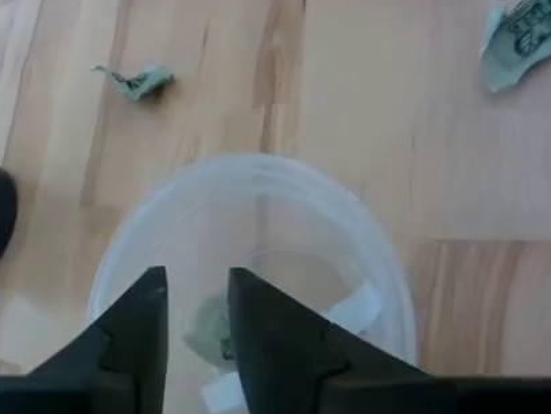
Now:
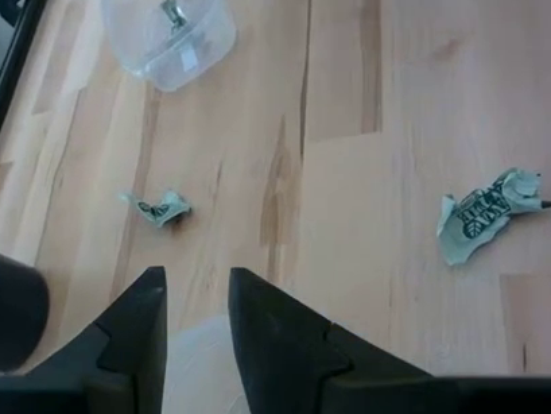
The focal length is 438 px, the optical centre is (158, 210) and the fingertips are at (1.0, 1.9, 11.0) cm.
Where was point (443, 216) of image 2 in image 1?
[489, 28]
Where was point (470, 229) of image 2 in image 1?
[525, 44]
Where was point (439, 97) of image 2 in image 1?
out of view
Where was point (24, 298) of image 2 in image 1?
out of view
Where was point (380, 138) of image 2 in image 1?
out of view
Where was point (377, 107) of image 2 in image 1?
out of view
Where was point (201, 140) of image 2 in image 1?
[184, 6]
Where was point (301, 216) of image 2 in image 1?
[303, 67]
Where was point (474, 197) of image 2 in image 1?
out of view
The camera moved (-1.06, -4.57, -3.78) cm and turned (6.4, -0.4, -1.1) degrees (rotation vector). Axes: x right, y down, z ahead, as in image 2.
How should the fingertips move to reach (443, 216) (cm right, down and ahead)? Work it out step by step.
Same point in image 1: (489, 28)
Lens distortion: small
Corrected for the turn = (489, 28) rotated by (-6.4, 0.4, 1.1) degrees = (484, 88)
Parallax in y = 88 − 216 = -128 px
Pixels from centre = 88 − 210 = -122 px
Depth = (focal length × move down − pixels from centre × move ahead) / parallax = (438 × (-4.57) − (-122) × (-3.78)) / (-128) = (-2001.66 − 461.16) / (-128) = -2462.82 / (-128) = 19.2 cm
Right of the camera = (x − centre x) × depth / focal length = (443 − 158) × 19.2 / 438 = 12.5 cm
Down from the camera = (y − centre y) × depth / focal length = (216 − 210) × 19.2 / 438 = 0.3 cm
Offset = (right, down, depth) − fingertips = (12.5, 0.3, 19.2) − (1.0, 1.9, 11.0) = (11.5, -1.6, 8.2) cm
Between the fingers? no
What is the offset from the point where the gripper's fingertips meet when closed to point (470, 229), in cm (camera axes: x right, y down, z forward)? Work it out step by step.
Same point in image 1: (525, 44)
Lens distortion: small
Corrected for the turn = (525, 44) rotated by (-6.4, 0.4, 1.1) degrees = (520, 104)
Parallax in y = 104 − 229 = -125 px
Pixels from centre = 104 − 210 = -106 px
Depth = (focal length × move down − pixels from centre × move ahead) / parallax = (438 × (-4.57) − (-106) × (-3.78)) / (-125) = (-2001.66 − 400.68) / (-125) = -2402.34 / (-125) = 19.2 cm
Right of the camera ≈ 13.9 cm
Down from the camera ≈ 0.9 cm
Offset = (right, down, depth) − fingertips = (13.9, 0.9, 19.2) − (1.0, 1.9, 11.0) = (12.9, -1.0, 8.2) cm
Between the fingers? no
